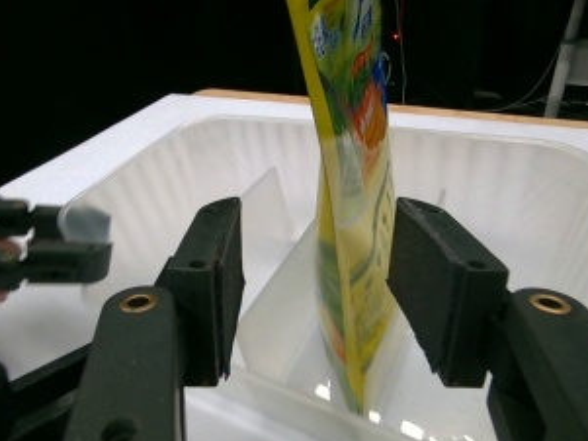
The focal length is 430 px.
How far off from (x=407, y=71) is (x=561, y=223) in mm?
1888

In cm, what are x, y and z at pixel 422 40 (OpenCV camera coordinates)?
(52.1, -73.3, 172.6)

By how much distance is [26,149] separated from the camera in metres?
1.007

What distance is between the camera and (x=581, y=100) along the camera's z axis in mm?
1728

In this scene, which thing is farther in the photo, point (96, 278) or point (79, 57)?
point (79, 57)

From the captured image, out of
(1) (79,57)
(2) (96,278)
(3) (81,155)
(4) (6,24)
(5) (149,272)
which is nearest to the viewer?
(2) (96,278)

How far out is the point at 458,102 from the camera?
1.640 m

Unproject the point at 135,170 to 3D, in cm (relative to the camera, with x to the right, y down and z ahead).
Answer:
(-9.3, -2.9, 24.7)

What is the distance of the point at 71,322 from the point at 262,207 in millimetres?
148

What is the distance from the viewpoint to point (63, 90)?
1.063 metres

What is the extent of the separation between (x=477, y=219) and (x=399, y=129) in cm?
6.5

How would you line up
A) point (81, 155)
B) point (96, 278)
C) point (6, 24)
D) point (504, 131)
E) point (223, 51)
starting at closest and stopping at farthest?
point (96, 278) → point (504, 131) → point (81, 155) → point (6, 24) → point (223, 51)

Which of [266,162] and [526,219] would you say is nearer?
[526,219]

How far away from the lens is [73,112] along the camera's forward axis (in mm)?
1097

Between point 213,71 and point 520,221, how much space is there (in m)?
1.447

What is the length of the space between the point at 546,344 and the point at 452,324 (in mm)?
18

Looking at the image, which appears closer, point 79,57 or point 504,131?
point 504,131

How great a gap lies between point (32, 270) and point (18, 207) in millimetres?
46

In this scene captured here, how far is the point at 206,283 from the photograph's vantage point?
73 mm

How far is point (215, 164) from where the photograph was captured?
297 mm

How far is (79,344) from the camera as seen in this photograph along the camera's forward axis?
0.853 feet

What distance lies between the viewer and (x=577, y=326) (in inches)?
2.53

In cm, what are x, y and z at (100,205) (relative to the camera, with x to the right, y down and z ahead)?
(-10.7, -0.8, 23.1)
